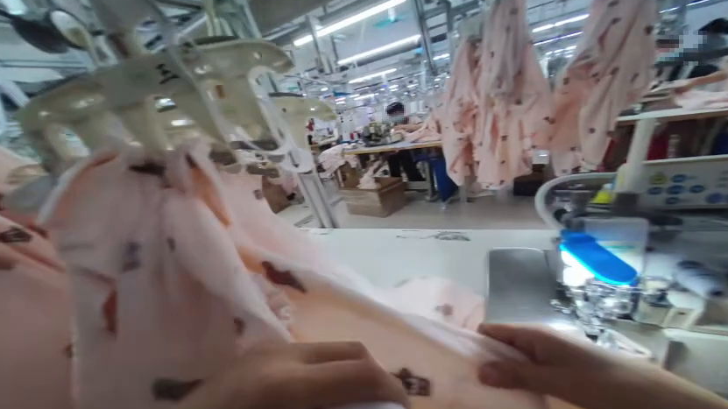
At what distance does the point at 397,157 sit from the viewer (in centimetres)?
316.6

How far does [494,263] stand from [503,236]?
311mm

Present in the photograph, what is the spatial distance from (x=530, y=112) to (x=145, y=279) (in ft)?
5.479

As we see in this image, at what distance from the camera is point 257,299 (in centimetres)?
18.5

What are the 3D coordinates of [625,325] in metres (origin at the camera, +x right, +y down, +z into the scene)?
(0.264, 0.162, 0.264)

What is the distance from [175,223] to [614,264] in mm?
360

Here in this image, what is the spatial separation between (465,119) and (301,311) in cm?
183.2

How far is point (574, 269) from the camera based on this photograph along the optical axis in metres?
0.261

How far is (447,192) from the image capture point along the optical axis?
2.578m

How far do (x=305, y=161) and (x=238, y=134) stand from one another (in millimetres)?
91

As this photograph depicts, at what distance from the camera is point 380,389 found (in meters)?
0.113

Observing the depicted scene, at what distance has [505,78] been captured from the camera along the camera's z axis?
4.214 feet

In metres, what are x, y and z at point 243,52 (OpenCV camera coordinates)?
(-0.109, -0.181, 0.263)

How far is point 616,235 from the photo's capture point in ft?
0.806

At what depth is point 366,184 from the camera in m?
2.672

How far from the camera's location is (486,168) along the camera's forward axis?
1.723 metres

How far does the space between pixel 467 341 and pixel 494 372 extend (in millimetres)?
29

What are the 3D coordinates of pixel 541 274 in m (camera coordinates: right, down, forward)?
(0.238, 0.126, 0.359)
